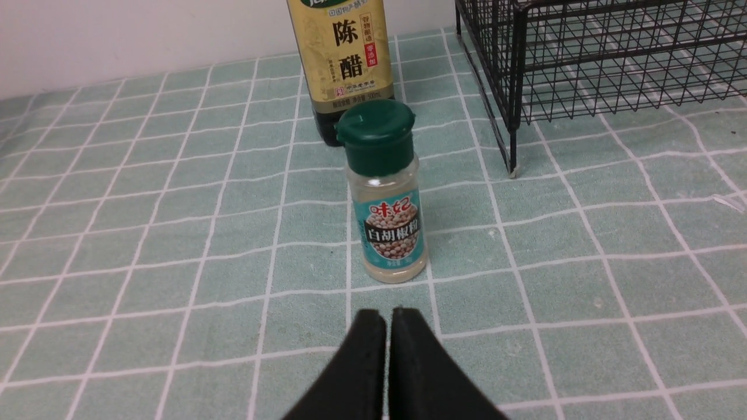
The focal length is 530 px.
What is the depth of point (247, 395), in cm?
26.5
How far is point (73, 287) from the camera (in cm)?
33.7
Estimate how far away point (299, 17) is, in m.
0.355
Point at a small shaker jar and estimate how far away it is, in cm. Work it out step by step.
Position in the image: (388, 199)
Edges: (351, 194), (418, 188)
Size in pixels = √((418 - 351)² + (194 - 188)²) = 67 px
Physical size ≈ 3.5 cm
Depth = focal length × physical size / size in pixels = 530 × 3.5 / 67 = 27.7 cm
